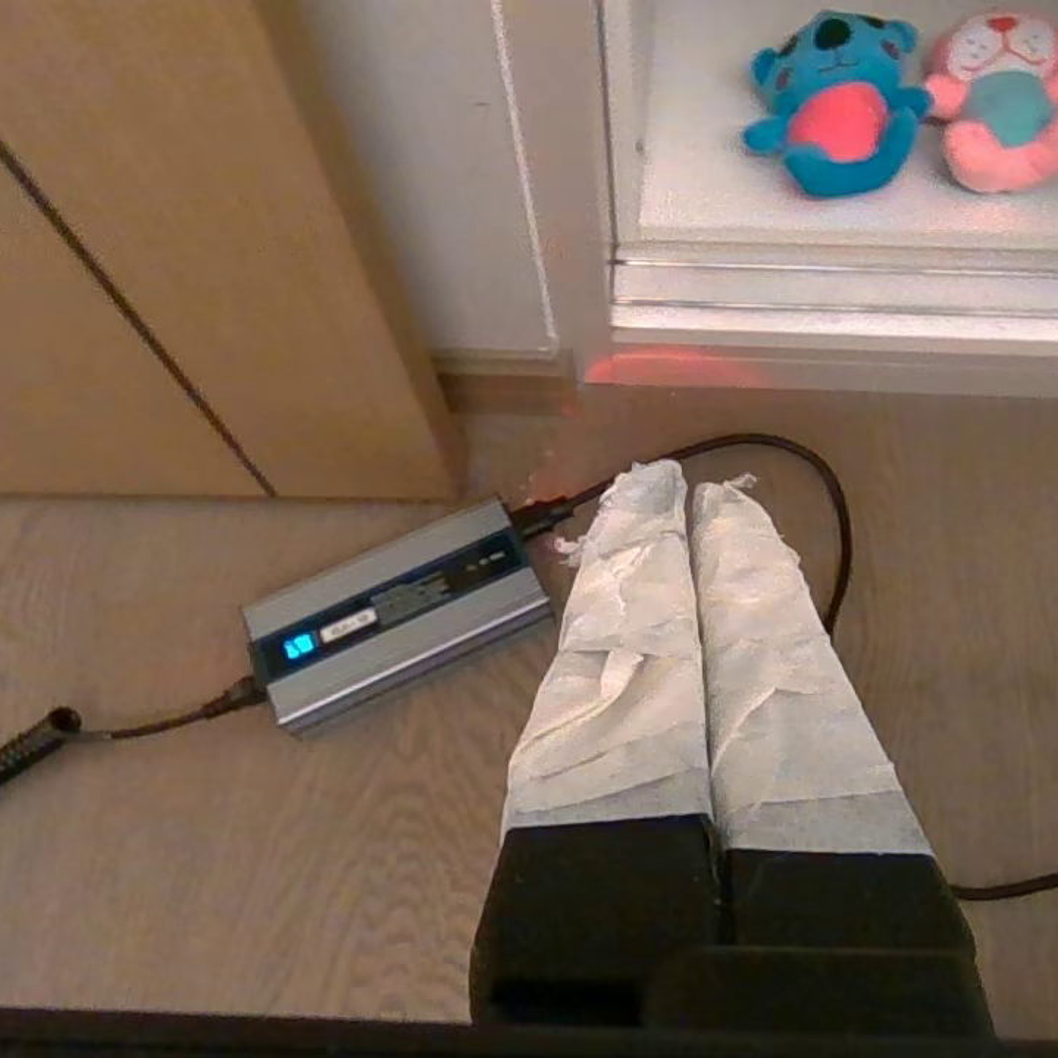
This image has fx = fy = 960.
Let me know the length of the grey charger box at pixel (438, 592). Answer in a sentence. I'd put the grey charger box at pixel (438, 592) at 22.9 centimetres.
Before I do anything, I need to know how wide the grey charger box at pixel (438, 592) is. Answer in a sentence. That'd be about 11.0 centimetres.
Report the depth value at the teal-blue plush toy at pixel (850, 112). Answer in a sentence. It's 79.0 centimetres away.
